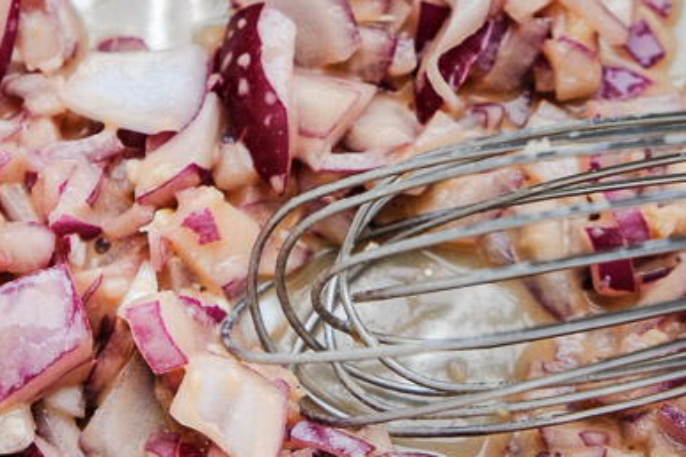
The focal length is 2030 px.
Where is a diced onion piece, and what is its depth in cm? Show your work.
Location: (31, 335)
Endpoints: (0, 410), (59, 268)
Size in pixels = sqrt((59 - 0)^2 + (410 - 268)^2) = 154 px
True size ≈ 1.5 cm
Depth = focal length * true size / size in pixels = 2030 * 1.5 / 154 = 19.8 cm
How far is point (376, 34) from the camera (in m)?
0.222
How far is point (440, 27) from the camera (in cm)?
22.3
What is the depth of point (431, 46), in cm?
22.3
